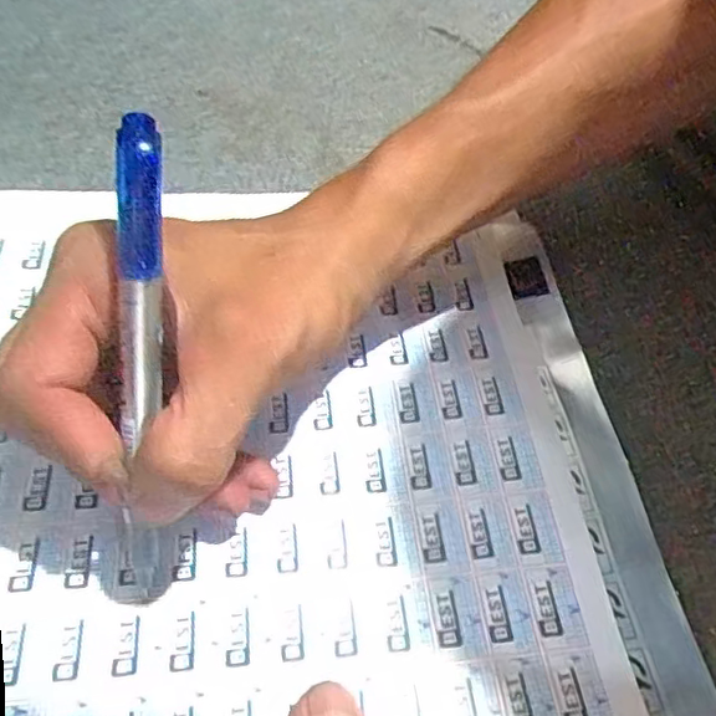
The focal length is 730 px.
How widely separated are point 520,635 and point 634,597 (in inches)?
1.54

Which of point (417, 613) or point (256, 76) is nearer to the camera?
point (417, 613)

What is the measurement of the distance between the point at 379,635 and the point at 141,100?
0.275 metres

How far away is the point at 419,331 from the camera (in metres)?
0.277

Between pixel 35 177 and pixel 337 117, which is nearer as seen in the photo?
pixel 35 177

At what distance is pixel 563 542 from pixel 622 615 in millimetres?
26

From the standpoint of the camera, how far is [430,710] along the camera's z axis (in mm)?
197

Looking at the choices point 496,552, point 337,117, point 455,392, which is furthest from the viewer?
point 337,117

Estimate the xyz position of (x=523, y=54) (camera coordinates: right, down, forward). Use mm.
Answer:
(55, -101, 243)

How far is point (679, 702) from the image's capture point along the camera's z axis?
0.202m

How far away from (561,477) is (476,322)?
70mm

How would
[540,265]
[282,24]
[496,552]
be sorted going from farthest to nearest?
1. [282,24]
2. [540,265]
3. [496,552]

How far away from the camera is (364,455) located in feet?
0.799

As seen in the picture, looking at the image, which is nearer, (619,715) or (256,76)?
(619,715)

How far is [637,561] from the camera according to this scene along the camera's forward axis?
229 millimetres

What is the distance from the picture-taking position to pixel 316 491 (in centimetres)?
23.4

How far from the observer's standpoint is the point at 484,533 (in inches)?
9.02

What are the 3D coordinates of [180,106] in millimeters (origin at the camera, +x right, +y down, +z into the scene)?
(-86, -122, 353)

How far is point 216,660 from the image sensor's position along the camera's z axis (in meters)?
0.199

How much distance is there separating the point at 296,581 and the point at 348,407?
0.210 ft

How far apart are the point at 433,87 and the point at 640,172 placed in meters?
0.147

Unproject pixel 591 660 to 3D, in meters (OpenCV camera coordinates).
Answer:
(0.066, 0.086, 0.208)

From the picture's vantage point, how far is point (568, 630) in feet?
0.696
